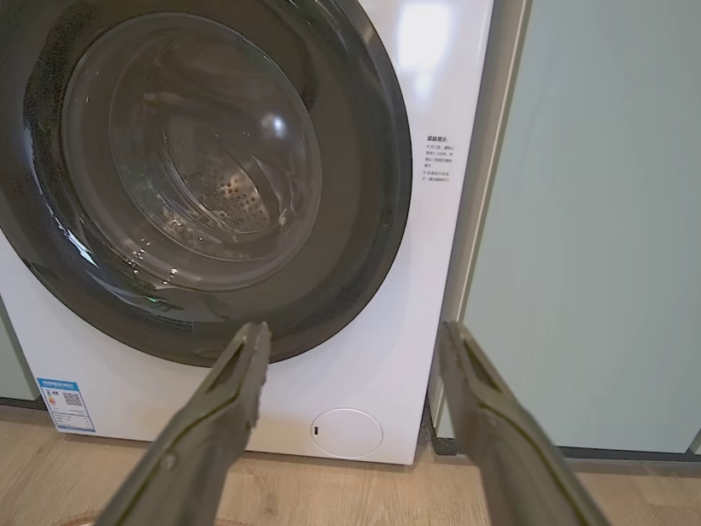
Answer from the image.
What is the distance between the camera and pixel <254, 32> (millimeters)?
418
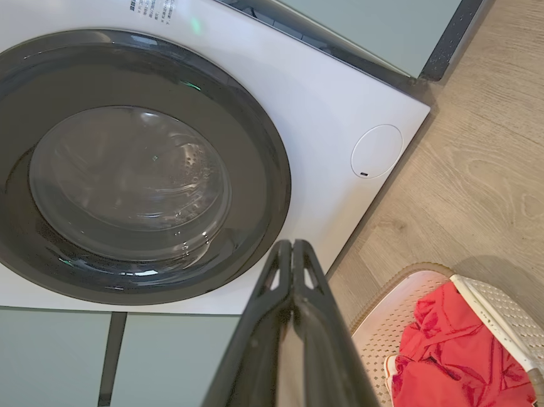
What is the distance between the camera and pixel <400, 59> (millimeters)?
516
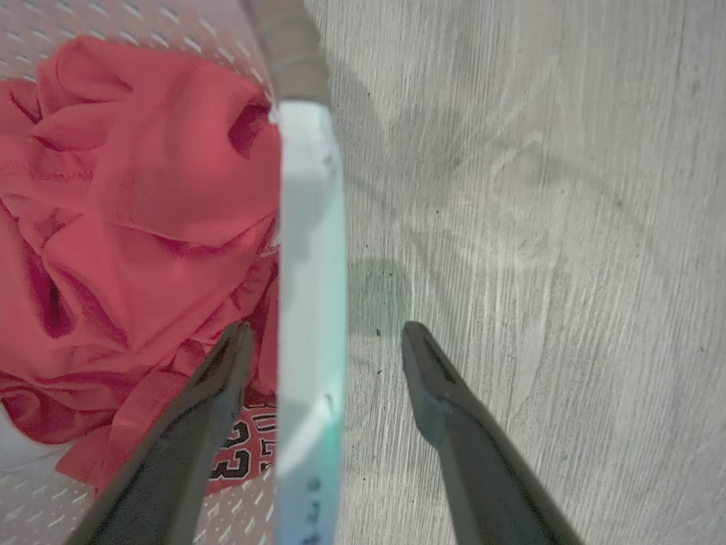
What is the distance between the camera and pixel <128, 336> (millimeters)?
160
